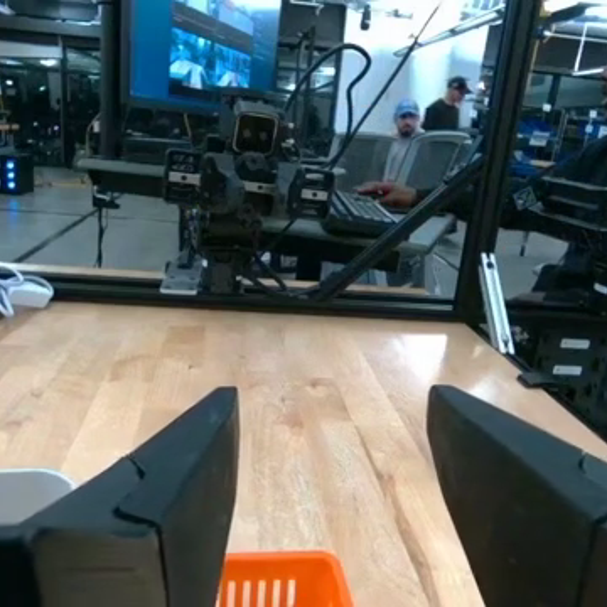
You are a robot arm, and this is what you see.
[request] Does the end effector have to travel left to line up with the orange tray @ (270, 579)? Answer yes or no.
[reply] yes
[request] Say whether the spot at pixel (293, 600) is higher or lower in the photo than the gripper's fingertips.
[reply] In the photo, the spot at pixel (293, 600) appears lower than the gripper's fingertips.
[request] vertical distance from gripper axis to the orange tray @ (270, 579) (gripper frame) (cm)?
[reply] Move 16.4 cm down.
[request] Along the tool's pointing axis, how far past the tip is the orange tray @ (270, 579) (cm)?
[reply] Estimated 11.3 cm.
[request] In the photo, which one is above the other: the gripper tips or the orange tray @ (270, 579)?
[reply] The gripper tips appear above the orange tray @ (270, 579) in the photo.
